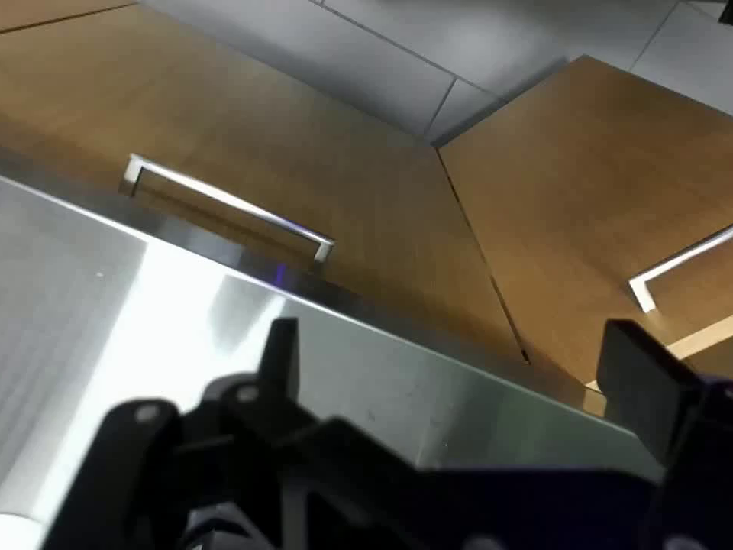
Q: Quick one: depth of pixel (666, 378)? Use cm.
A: Roughly 13.0 centimetres
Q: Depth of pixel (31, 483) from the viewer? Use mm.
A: Roughly 421 millimetres
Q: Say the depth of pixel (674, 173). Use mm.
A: Roughly 596 millimetres
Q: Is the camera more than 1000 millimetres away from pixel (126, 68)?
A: No
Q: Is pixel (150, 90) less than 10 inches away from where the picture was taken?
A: No
